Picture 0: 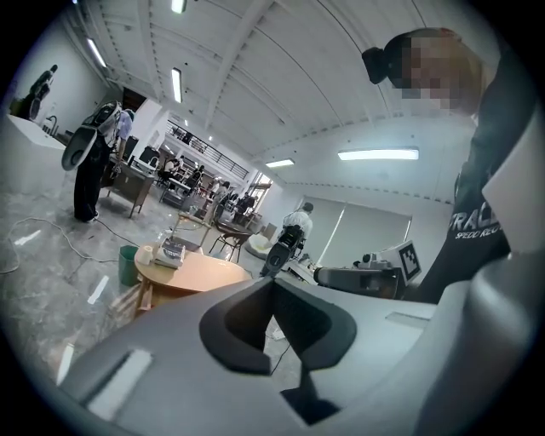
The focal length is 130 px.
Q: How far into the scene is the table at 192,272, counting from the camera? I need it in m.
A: From the viewpoint of this photo, the table at 192,272 is 0.81 m away.
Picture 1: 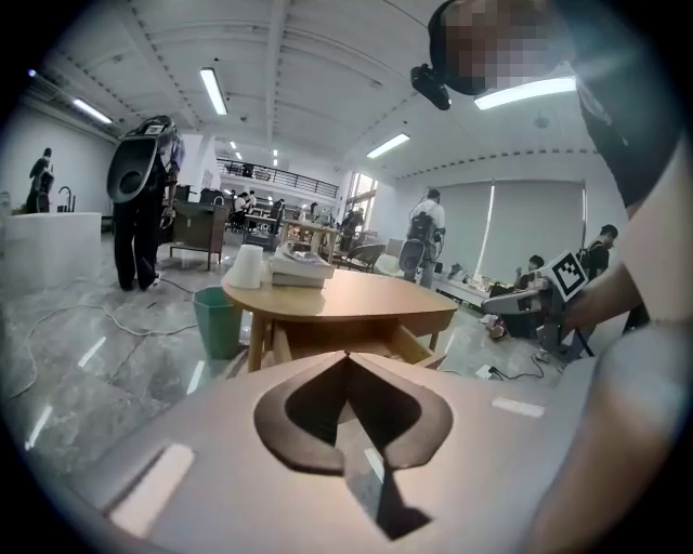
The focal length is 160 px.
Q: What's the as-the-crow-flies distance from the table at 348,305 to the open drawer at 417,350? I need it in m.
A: A straight line from the table at 348,305 to the open drawer at 417,350 would be 0.22 m long.
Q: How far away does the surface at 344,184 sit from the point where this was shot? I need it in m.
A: Measured from the camera, the surface at 344,184 is 5.13 m away.
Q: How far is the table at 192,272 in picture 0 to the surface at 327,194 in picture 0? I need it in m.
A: The 3D distance between the table at 192,272 in picture 0 and the surface at 327,194 in picture 0 comes to 4.05 m.
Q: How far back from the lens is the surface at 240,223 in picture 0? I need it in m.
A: Judging by eye, the surface at 240,223 in picture 0 is 5.09 m from the camera.
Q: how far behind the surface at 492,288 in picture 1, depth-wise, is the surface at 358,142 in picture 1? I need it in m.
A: The surface at 358,142 in picture 1 sits deeper in the scene than the surface at 492,288 in picture 1, by 0.80 m.
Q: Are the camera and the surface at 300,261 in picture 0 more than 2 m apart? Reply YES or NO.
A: YES
